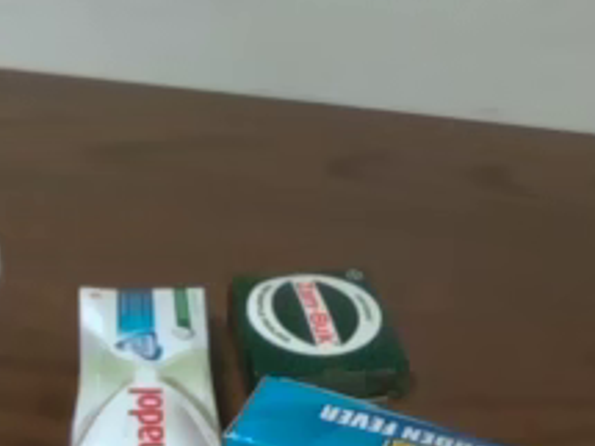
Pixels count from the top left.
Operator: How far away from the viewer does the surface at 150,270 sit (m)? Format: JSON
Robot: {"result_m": 0.434}
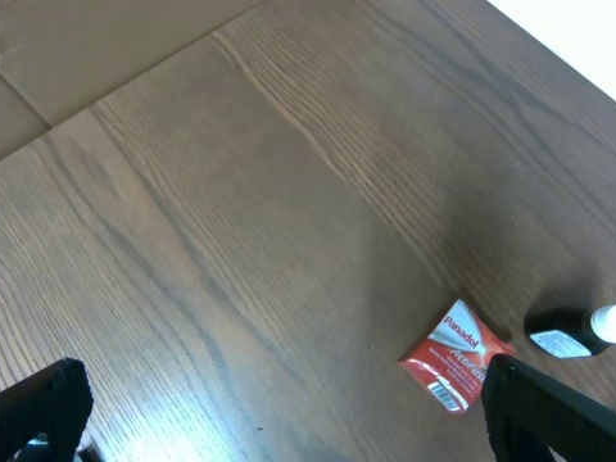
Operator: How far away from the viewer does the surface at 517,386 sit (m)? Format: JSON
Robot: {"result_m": 0.088}
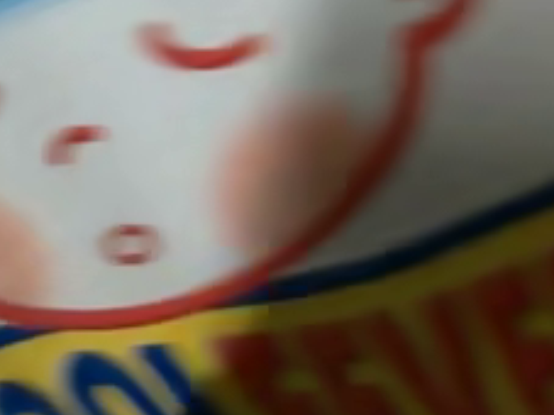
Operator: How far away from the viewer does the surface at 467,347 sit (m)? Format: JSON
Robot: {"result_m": 0.086}
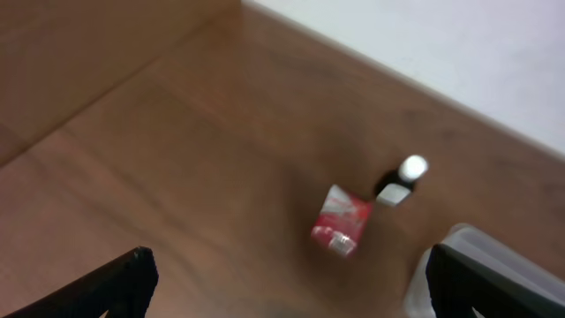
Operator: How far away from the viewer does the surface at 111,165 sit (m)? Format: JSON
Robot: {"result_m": 0.489}
